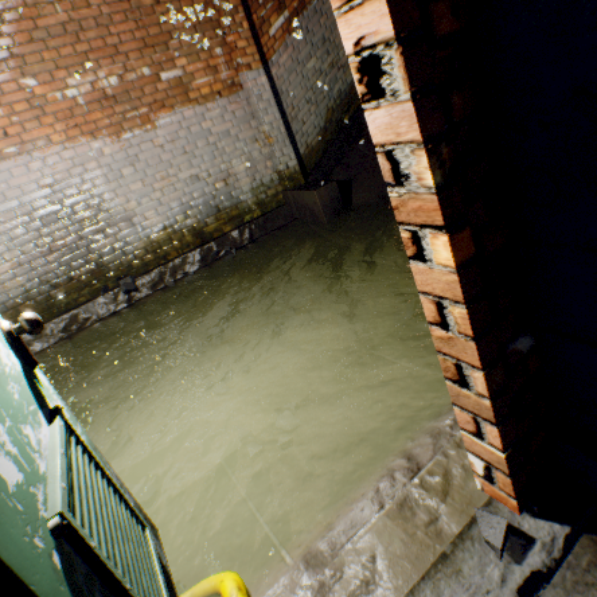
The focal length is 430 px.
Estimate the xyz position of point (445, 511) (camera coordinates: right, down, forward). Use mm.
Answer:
(546, 772, 1595)

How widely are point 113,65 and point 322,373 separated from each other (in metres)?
4.04

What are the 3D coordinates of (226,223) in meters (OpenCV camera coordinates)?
(-0.92, -1.01, 5.80)

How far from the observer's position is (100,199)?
5.06 m

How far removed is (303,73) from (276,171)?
1437 mm

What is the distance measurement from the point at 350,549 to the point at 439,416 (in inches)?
28.4

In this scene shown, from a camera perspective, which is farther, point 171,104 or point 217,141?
point 217,141

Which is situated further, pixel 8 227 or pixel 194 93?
pixel 194 93

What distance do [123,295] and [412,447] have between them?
14.0ft

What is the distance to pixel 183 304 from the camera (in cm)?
516

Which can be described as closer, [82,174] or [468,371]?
[468,371]

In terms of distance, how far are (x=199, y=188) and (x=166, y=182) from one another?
407mm

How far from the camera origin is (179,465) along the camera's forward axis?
10.6ft

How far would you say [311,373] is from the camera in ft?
11.6

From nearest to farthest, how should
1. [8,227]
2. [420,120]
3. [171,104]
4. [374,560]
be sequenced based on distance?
1. [420,120]
2. [374,560]
3. [8,227]
4. [171,104]

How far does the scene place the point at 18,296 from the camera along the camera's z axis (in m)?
4.94

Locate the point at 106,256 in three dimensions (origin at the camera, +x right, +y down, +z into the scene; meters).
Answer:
(-2.18, -0.52, 5.23)

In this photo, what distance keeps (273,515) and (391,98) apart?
2.02 m

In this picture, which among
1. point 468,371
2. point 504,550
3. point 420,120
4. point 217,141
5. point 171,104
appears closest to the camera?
point 420,120

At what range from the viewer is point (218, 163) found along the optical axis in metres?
5.56

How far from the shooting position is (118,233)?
523cm

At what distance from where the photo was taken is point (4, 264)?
4.81m

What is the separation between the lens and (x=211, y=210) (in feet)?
18.6
